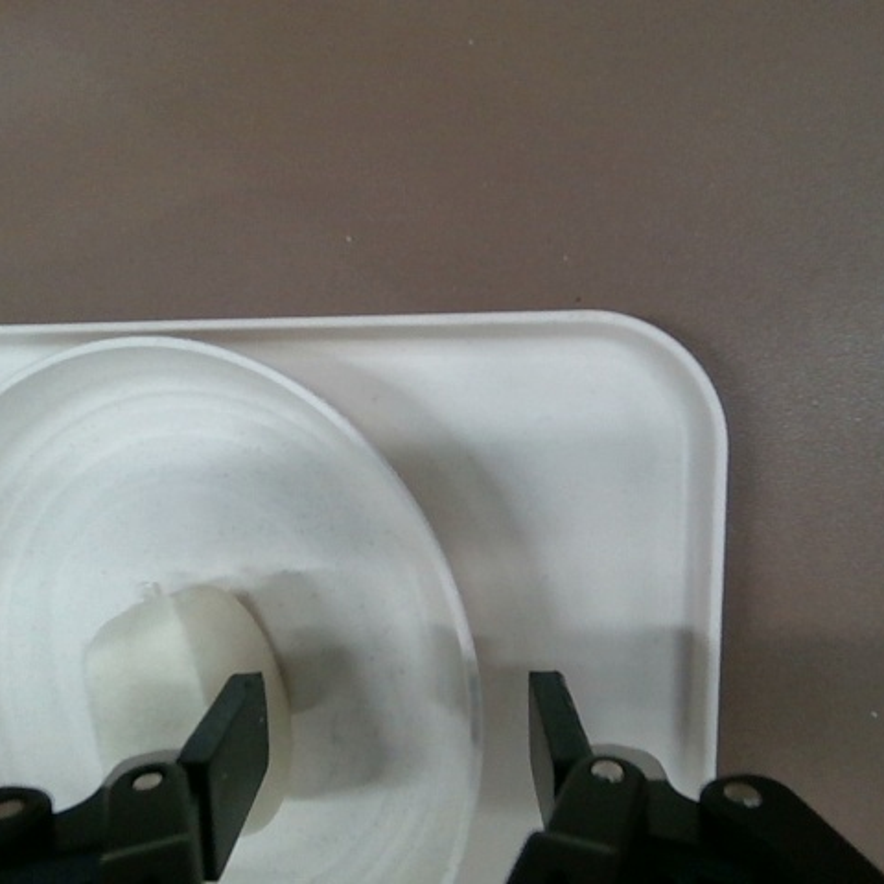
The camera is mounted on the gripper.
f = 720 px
Which way should I slide the crop box to centre the bun at column 164, row 665, right or left?
[1] right
[2] left
[2] left

Suppose the planner flips the frame vertically. Which side, left or right, holds the plate at column 127, row 479?
[1] left
[2] right
[1] left

Taking x to grow rightward, would the offset dx = x_object - x_centre for the tray at column 586, row 479 be negative or positive?
[1] positive
[2] negative
[1] positive

Would nudging the bun at column 164, row 665 a little to the right in the camera's view make the gap between the bun at column 164, row 665 and the gripper smaller or larger?
[1] larger
[2] smaller
[2] smaller

